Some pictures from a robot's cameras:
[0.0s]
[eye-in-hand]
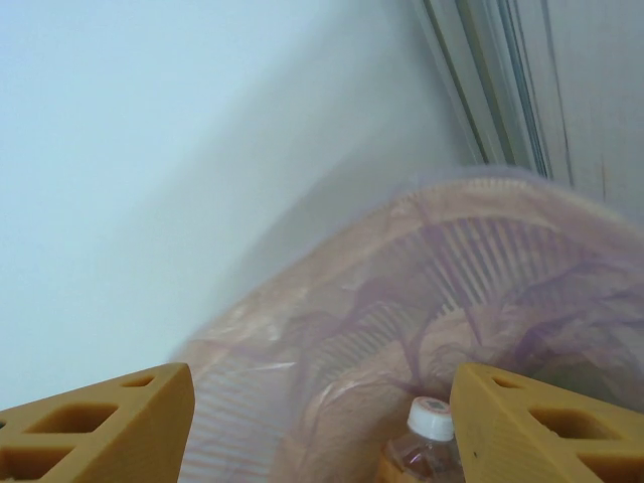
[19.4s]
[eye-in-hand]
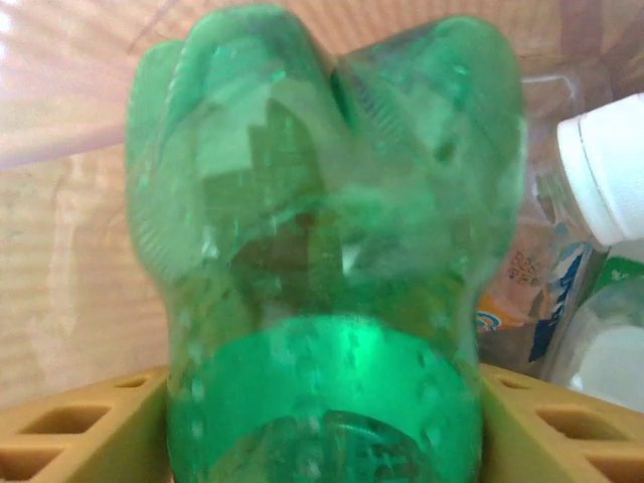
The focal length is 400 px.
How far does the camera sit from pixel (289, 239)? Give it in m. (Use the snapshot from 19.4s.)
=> 0.068 m
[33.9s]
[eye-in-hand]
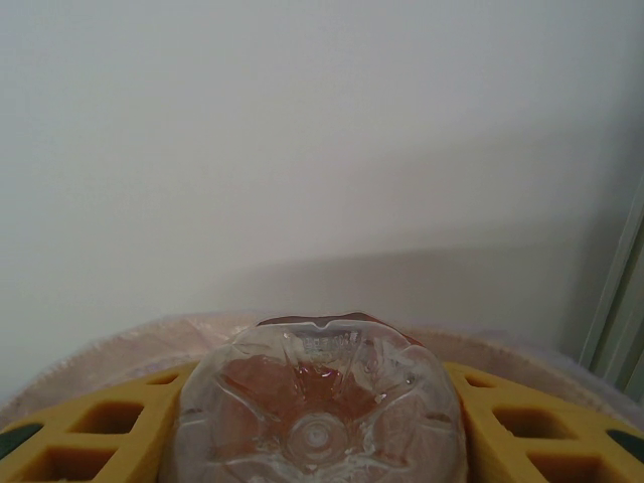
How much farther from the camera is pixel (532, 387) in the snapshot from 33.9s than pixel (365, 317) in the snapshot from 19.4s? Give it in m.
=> 0.071 m
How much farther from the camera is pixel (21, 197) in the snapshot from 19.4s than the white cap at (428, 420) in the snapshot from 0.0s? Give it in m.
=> 0.116 m
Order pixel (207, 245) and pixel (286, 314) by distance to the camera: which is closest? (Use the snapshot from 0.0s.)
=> Pixel (286, 314)
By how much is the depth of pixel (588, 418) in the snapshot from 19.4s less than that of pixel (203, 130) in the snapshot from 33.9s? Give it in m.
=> 0.229 m
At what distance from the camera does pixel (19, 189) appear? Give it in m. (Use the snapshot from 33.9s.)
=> 0.347 m
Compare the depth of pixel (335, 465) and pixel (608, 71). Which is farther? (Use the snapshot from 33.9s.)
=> Pixel (608, 71)
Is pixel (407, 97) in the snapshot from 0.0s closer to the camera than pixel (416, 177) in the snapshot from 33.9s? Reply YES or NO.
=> NO
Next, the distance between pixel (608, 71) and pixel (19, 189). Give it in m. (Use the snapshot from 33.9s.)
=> 0.463 m
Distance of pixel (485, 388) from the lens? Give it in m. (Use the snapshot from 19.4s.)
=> 0.079 m
